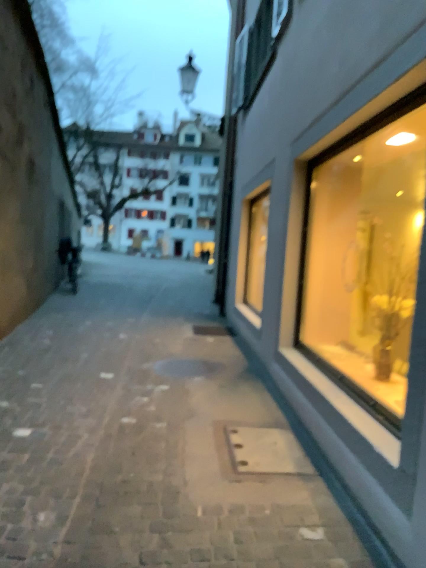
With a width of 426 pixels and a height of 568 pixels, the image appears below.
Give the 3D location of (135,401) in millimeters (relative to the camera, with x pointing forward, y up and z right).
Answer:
(3773, -983, -609)

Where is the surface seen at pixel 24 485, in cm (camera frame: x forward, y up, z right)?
(242, -106, -95)

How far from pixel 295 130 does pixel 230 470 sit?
2.74m

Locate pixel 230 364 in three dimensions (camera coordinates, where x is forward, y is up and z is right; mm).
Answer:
(4793, -868, 188)

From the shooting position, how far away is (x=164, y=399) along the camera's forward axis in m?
3.87

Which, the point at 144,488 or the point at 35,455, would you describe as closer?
the point at 144,488

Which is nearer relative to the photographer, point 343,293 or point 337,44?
point 337,44

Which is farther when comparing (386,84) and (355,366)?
(355,366)

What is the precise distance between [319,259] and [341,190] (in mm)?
634

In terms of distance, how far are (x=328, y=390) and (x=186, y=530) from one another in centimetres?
130

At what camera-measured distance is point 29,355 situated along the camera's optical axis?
4359 millimetres

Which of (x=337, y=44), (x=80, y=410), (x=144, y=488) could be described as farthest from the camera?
(x=80, y=410)

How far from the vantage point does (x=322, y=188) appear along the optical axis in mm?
4254

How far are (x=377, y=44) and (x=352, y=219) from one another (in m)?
1.97

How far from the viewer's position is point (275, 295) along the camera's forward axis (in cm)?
443

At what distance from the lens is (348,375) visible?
3053 millimetres

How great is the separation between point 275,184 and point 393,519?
331 cm

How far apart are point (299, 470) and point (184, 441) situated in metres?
0.75

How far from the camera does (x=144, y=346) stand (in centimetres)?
498

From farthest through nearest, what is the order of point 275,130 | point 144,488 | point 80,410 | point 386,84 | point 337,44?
point 275,130
point 80,410
point 337,44
point 144,488
point 386,84

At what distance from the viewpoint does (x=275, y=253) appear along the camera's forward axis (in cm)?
452

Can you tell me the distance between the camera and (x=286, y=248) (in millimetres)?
4305

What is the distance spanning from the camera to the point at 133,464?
274 centimetres
